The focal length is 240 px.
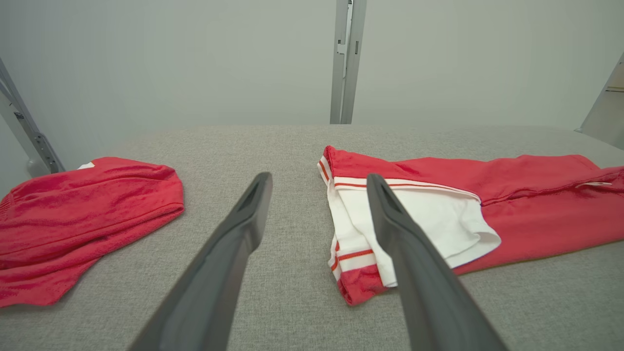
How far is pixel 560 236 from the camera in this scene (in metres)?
0.236

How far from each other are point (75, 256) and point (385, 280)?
27.7 centimetres

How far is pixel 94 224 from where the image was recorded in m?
0.221

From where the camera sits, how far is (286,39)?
679 mm

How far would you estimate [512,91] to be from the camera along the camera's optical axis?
2.663 ft

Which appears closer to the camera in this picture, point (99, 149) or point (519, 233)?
point (519, 233)

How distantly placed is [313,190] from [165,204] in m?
0.167

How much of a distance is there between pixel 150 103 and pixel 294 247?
2.494 feet

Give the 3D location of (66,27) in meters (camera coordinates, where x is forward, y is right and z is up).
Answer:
(0.609, -0.676, 0.383)

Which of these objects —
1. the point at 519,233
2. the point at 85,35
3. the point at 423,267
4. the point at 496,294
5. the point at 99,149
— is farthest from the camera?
the point at 99,149

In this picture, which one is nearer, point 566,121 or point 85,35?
point 85,35

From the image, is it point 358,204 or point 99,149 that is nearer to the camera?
point 358,204

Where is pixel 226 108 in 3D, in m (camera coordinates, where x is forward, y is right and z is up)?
(0.771, -0.277, 0.190)

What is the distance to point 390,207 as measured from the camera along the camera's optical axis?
8.8 cm

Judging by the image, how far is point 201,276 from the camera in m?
0.060

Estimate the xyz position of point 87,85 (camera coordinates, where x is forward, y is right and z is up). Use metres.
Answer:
(0.695, -0.685, 0.248)

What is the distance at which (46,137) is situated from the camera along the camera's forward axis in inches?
30.17

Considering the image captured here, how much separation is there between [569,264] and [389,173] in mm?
198

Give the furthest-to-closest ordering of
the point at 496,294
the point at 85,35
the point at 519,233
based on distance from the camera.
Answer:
the point at 85,35 → the point at 519,233 → the point at 496,294

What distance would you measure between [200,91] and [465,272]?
787 millimetres

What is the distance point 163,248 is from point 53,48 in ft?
2.720

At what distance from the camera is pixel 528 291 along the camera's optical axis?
20.3 cm

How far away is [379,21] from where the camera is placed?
2.204ft
